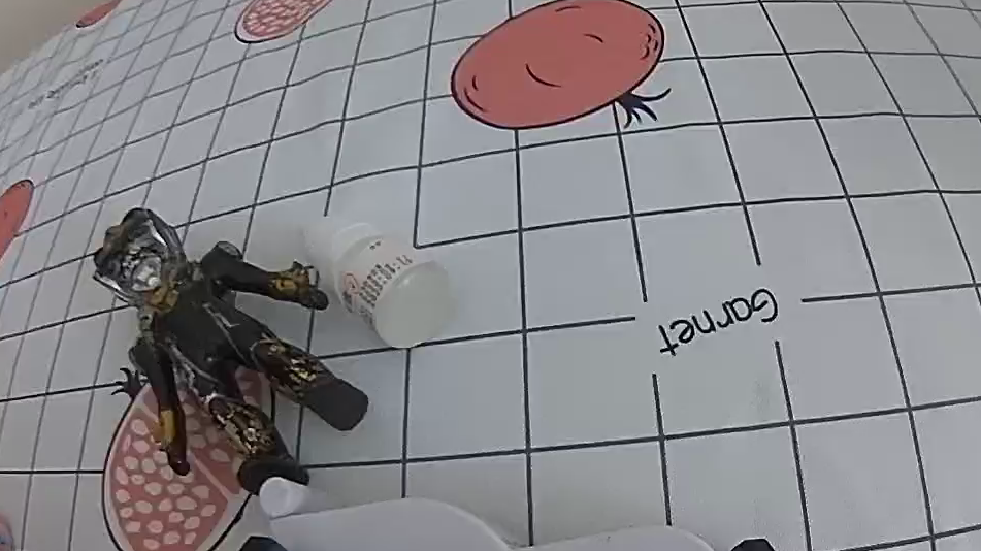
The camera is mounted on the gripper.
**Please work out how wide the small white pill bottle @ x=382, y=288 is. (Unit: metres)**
0.020 m

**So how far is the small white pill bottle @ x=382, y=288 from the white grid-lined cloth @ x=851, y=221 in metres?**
0.117 m

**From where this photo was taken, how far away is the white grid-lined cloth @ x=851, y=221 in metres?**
0.142 m

